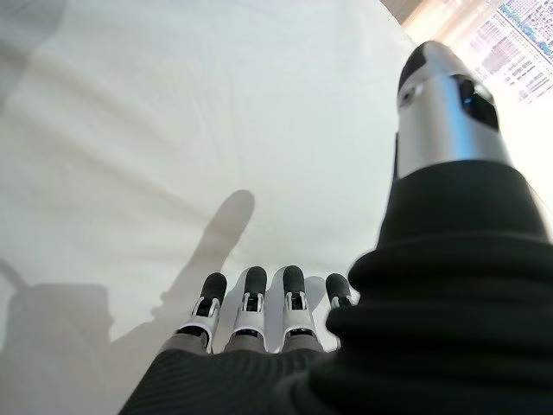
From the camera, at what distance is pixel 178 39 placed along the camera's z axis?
0.168 m

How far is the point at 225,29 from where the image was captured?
6.90 inches

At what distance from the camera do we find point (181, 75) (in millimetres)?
166

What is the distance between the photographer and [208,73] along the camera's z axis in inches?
6.64

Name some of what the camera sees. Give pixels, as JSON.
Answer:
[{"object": "smooth sheet", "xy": [174, 130]}]
